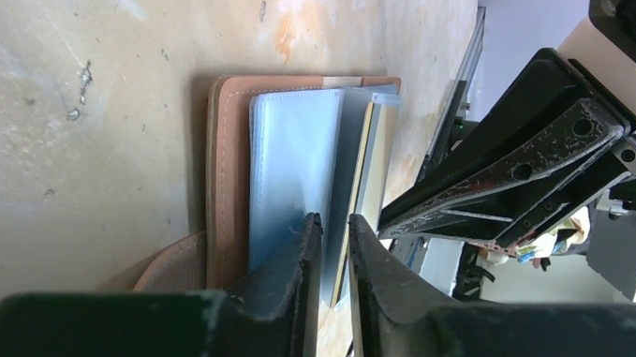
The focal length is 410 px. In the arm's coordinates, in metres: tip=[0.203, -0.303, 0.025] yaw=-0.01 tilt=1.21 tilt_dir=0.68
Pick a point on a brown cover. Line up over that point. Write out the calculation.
Brown cover: pixel (235, 89)
Spot straight below the gripper: (334, 224)
Gap right in the image ≈ -0.043 m
Gap up in the image ≈ 0.050 m
Image right, in the arm's axes = (cos(yaw), sin(yaw)) = (cos(-0.01), sin(-0.01)) = (1.000, -0.010)
Image up, in the arm's axes = (-sin(yaw), cos(yaw)) = (0.010, 1.000)
Move = gap right × image right + gap up × image up = -0.043 × (1.000, -0.010) + 0.050 × (0.010, 1.000) = (-0.042, 0.050) m
New position = tip + move = (0.203, -0.303) + (-0.042, 0.050) = (0.161, -0.253) m
Distance to move = √((-0.042)² + 0.050²) = 0.065 m
Lined up before moving (within 0.02 m)? 0.065 ≥ 0.02, so no
